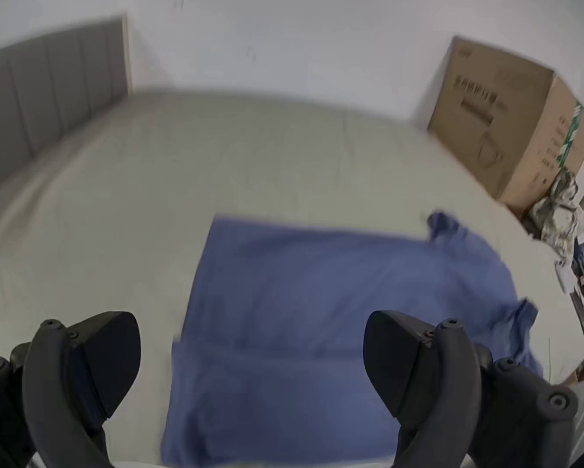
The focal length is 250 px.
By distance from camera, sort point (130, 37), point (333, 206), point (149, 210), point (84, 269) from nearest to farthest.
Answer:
point (84, 269), point (149, 210), point (333, 206), point (130, 37)

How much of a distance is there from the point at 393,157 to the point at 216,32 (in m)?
0.858

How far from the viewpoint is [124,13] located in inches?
23.35

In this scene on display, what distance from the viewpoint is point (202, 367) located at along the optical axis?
250 mm

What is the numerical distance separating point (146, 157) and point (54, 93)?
1.418 ft

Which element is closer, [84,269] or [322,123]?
[84,269]

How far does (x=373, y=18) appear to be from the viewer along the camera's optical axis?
0.724 meters

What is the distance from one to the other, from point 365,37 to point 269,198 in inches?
34.93

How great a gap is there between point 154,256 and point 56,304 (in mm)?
175

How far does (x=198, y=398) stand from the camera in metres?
0.225

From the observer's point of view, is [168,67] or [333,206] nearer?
[333,206]

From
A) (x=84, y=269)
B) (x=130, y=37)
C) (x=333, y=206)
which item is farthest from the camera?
(x=130, y=37)

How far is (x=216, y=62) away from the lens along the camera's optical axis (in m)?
0.846

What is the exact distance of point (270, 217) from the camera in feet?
1.442

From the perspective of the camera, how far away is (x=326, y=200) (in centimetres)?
50.2

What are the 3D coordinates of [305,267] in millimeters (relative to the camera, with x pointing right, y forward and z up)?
(21, 379, -52)

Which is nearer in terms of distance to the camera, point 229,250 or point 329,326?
point 329,326

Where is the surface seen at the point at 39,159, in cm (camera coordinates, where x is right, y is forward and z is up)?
(-70.8, 41.8, 18.4)

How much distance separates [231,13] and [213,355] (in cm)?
111.8

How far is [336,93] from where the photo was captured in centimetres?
97.5

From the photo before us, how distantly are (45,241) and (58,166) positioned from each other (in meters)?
0.278

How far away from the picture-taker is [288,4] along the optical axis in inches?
26.89

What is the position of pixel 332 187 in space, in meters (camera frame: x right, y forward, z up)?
(0.092, 0.538, 0.101)
